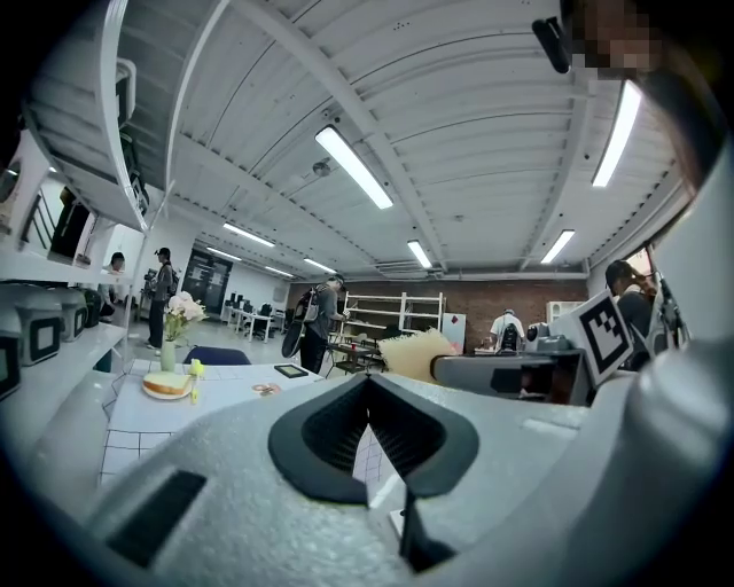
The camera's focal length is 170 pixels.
Operator: Guess how far the scrubber @ (414,353) is from the lens. Answer in a sentence.
Robot: The scrubber @ (414,353) sits 0.16 m from the camera.
Operator: Estimate how far from the lens point (501,269) is. Answer in a sentence.
Robot: Point (501,269) lies at roughly 3.88 m from the camera.
Operator: Looking at this photo, what's the depth of point (397,130)? Answer in a sentence.
Robot: The picture puts point (397,130) at a depth of 1.38 m.
Operator: quick q: point (477,220) farther from cam than point (353,219)? Yes or no?
Robot: no
Operator: Looking at this photo, what's the depth of point (227,242)? Answer in a sentence.
Robot: In this image, the depth of point (227,242) is roughly 4.25 m.
Operator: Length of the straight line joining point (501,269) and the scrubber @ (414,353)? Answer in a sentence.
Robot: Measured point to point, point (501,269) and the scrubber @ (414,353) are 5.14 m apart.
Operator: Estimate the distance that separates point (477,220) and point (517,202). Answer in a sentence.
Robot: Going straight from point (477,220) to point (517,202) covers 0.73 m.
Operator: I'd like the distance from the camera to point (517,202). Answer in a sentence.
Robot: Point (517,202) sits 1.87 m from the camera.
